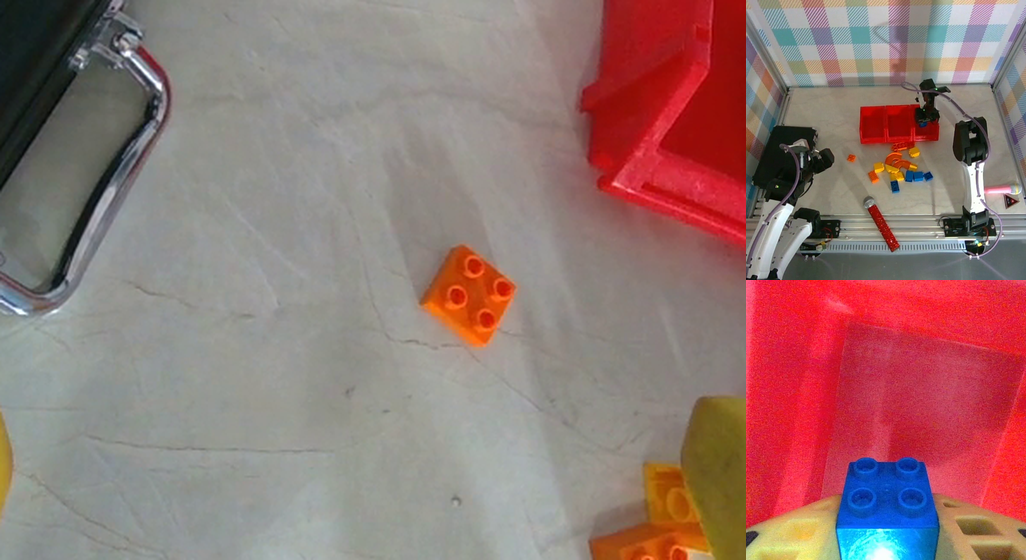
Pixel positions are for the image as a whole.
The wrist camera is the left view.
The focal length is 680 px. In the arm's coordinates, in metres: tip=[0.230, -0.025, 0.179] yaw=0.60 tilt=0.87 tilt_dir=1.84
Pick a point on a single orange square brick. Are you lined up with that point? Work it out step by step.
Single orange square brick: at (470, 294)
Going straight down, the gripper lands at: (171, 433)
Error right in the picture ≈ 0.116 m
Error up in the picture ≈ 0.055 m
Picture right, in the arm's axes = (cos(yaw), sin(yaw)) = (cos(0.60), sin(0.60)) = (0.825, 0.565)
Picture up, in the arm's axes = (-sin(yaw), cos(yaw)) = (-0.565, 0.825)
Move = error right · picture right + error up · picture up = 0.116 · (0.825, 0.565) + 0.055 · (-0.565, 0.825) = (0.065, 0.111) m
Goal = tip + move = (0.230, -0.025) + (0.065, 0.111) = (0.295, 0.086) m
Length of the move = √(0.065² + 0.111²) = 0.129 m
Lined up (within 0.02 m)? 0.129 ≥ 0.02, so no
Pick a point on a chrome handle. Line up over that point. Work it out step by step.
Chrome handle: at (111, 209)
Going straight down, the gripper lands at: (171, 433)
Error right in the picture ≈ -0.030 m
Error up in the picture ≈ 0.077 m
Picture right, in the arm's axes = (cos(yaw), sin(yaw)) = (cos(0.60), sin(0.60)) = (0.825, 0.565)
Picture up, in the arm's axes = (-sin(yaw), cos(yaw)) = (-0.565, 0.825)
Move = error right · picture right + error up · picture up = -0.030 · (0.825, 0.565) + 0.077 · (-0.565, 0.825) = (-0.068, 0.047) m
Goal = tip + move = (0.230, -0.025) + (-0.068, 0.047) = (0.162, 0.022) m
Length of the move = √((-0.068)² + 0.047²) = 0.083 m
Lined up before moving (within 0.02 m)? 0.083 ≥ 0.02, so no
